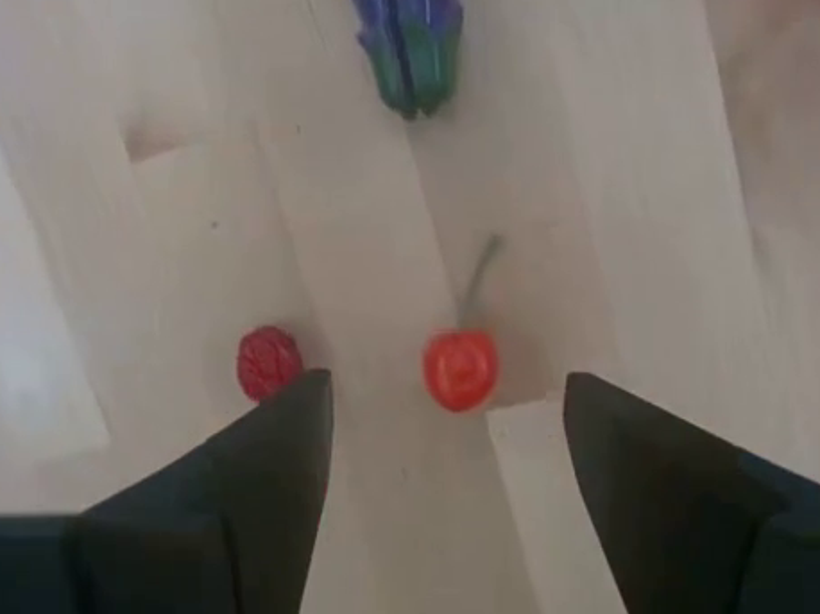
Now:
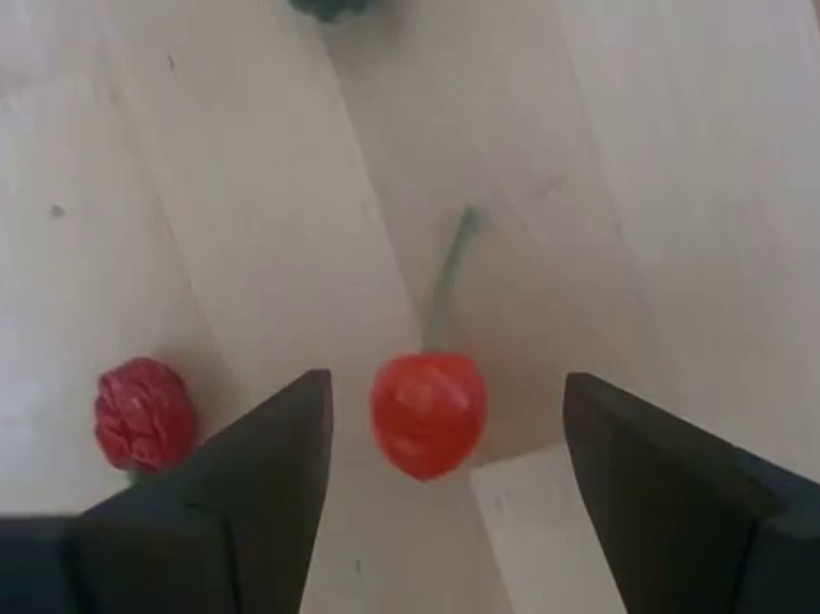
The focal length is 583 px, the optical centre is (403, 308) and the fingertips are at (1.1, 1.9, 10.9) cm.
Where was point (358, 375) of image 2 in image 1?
[415, 340]
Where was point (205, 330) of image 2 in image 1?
[311, 309]
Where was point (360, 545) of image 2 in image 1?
[403, 457]
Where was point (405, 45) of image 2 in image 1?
[460, 131]
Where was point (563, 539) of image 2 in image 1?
[552, 469]
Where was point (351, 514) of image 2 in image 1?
[402, 437]
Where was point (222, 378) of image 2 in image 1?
[321, 341]
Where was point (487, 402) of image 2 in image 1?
[499, 365]
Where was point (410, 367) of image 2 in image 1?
[450, 340]
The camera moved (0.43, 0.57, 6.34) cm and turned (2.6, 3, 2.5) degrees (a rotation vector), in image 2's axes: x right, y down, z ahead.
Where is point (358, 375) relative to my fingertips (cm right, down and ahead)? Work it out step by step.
Same point in image 1: (415, 340)
Lens distortion: small
With the camera's turn undone = (415, 340) rotated by (-2.6, -3, -2.5) degrees = (386, 367)
Shift in x = 386 - 358 = 28 px
Pixels from centre = 386 - 403 = -17 px
Depth = (focal length * move right - pixels from centre * move ahead) / shift = (583 * 0.43 - (-17) * 6.34) / 28 = (250.69 - (-107.78)) / 28 = 358.47 / 28 = 12.8 cm
Right of the camera = (x - centre x) * depth / focal length = (358 - 403) * 12.8 / 583 = -1.0 cm
Down from the camera = (y - centre y) * depth / focal length = (375 - 308) * 12.8 / 583 = 1.5 cm
Offset = (right, down, depth) - fingertips = (-1.0, 1.5, 12.8) - (1.1, 1.9, 10.9) = (-2.1, -0.4, 1.9) cm
Would closing now pinch that exact spot? no
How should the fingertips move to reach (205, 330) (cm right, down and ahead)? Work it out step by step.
Same point in image 1: (311, 309)
Lens distortion: small
With the camera's turn undone = (311, 309) rotated by (-2.6, -3, -2.5) degrees = (280, 340)
Shift in x = 280 - 205 = 75 px
Pixels from centre = 280 - 403 = -123 px
Depth = (focal length * move right - pixels from centre * move ahead) / shift = (583 * 0.43 - (-123) * 6.34) / 75 = (250.69 - (-779.82)) / 75 = 1030.51 / 75 = 13.7 cm
Right of the camera = (x - centre x) * depth / focal length = (205 - 403) * 13.7 / 583 = -4.7 cm
Down from the camera = (y - centre y) * depth / focal length = (330 - 308) * 13.7 / 583 = 0.5 cm
Offset = (right, down, depth) - fingertips = (-4.7, 0.5, 13.7) - (1.1, 1.9, 10.9) = (-5.8, -1.4, 2.8) cm
Would closing now pinch that exact spot? no
